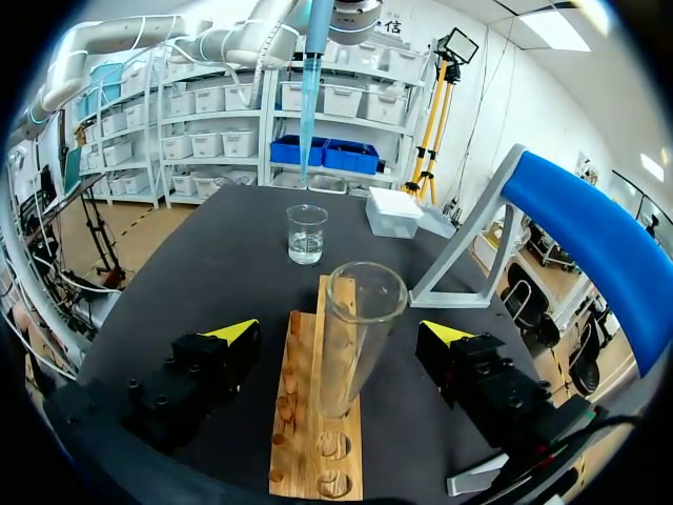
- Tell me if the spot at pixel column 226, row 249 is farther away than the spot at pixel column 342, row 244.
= no
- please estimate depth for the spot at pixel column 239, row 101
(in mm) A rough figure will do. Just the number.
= 1374
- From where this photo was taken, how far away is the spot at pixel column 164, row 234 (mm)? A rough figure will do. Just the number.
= 1504
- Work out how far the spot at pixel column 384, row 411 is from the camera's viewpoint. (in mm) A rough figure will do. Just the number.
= 187
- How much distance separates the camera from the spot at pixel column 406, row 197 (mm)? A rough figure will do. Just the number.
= 528
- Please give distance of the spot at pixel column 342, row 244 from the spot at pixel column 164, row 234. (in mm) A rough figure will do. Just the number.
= 1895
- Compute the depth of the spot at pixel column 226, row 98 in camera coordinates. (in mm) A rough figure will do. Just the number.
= 1345
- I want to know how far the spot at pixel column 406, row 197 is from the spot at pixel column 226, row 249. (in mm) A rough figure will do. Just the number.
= 425
